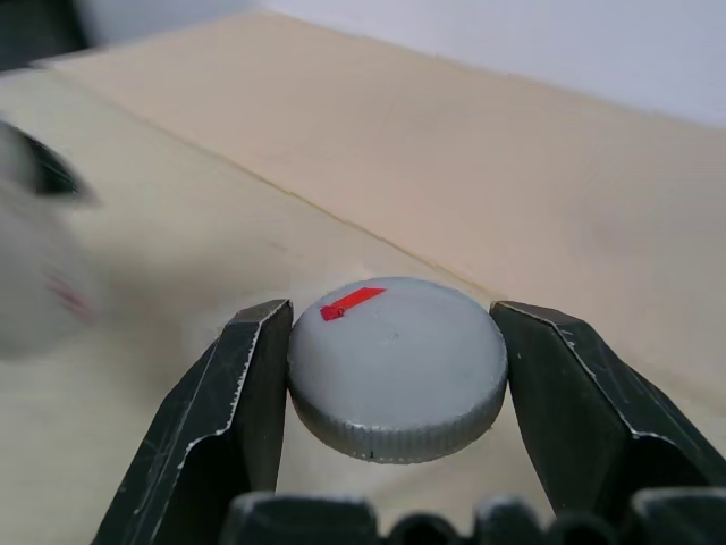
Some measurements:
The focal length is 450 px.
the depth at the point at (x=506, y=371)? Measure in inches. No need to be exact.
3 inches

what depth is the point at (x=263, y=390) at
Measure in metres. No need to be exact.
0.07 metres

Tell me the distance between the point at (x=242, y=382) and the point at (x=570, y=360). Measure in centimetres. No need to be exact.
5 centimetres

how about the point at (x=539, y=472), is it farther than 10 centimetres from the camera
no

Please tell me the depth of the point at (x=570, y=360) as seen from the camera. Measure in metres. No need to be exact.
0.07 metres

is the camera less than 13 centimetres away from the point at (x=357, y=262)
no

